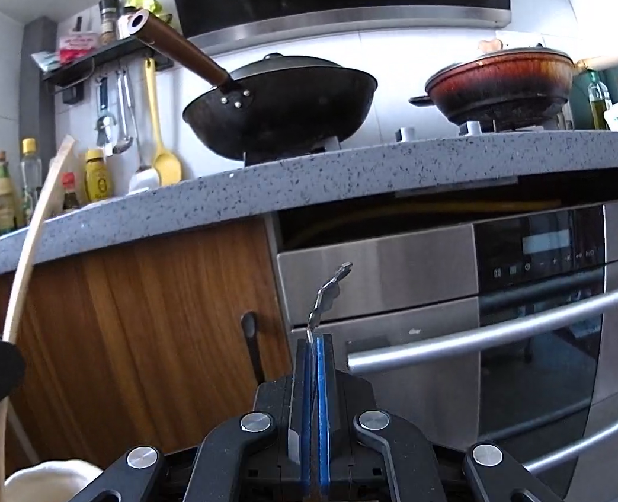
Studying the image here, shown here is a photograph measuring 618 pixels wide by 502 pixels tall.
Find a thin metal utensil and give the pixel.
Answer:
(328, 290)

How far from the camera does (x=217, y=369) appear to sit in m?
0.366

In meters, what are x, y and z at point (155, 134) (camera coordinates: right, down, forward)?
(-0.398, -0.304, 0.855)

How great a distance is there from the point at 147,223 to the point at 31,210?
58.1 cm

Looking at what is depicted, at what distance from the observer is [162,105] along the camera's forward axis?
868 mm

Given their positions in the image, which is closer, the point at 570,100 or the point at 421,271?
the point at 421,271

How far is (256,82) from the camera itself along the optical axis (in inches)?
18.89

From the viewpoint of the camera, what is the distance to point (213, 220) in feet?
1.040

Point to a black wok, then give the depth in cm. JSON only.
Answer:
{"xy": [279, 106], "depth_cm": 51.5}

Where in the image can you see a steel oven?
(522, 313)

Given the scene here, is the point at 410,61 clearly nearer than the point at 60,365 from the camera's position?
No

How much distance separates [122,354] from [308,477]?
14.84 inches

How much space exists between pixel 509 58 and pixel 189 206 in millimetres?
546

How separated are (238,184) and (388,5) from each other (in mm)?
773

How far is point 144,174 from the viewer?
86.4 centimetres

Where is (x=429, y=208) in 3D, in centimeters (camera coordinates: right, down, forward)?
(14.0, -5.0, 40.7)

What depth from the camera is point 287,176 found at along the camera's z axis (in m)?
0.311

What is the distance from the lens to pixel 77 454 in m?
0.394

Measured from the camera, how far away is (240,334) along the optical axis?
14.18 inches

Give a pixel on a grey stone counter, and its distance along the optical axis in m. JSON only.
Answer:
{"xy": [434, 153], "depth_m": 0.305}

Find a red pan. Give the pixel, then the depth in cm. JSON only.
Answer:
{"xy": [499, 82], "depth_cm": 50.9}

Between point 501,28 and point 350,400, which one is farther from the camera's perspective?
point 501,28
